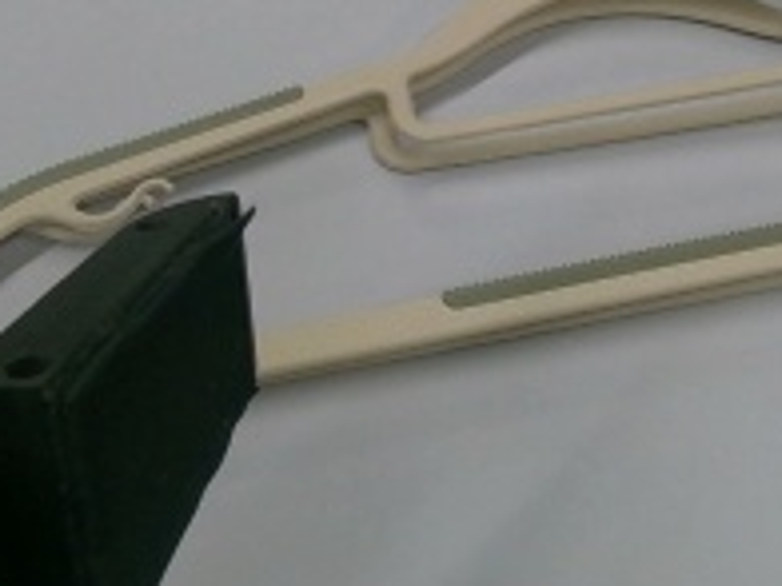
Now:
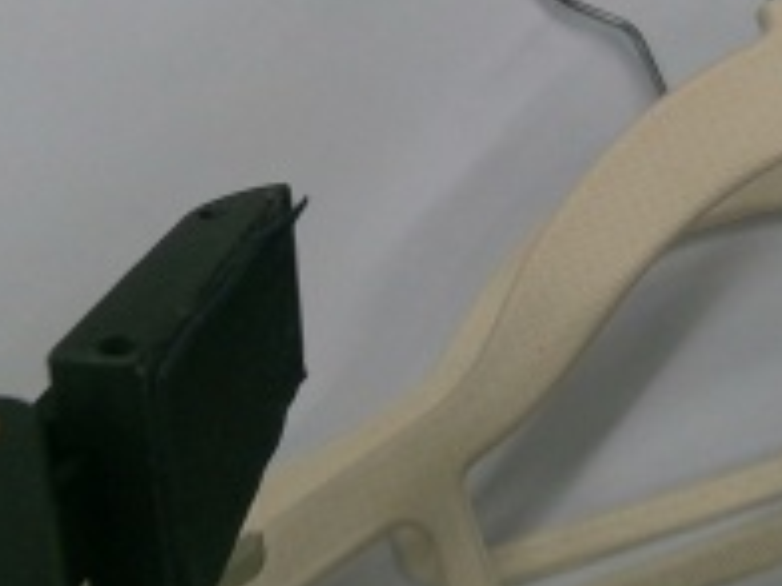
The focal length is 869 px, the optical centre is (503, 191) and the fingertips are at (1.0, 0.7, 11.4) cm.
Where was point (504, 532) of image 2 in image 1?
[426, 105]
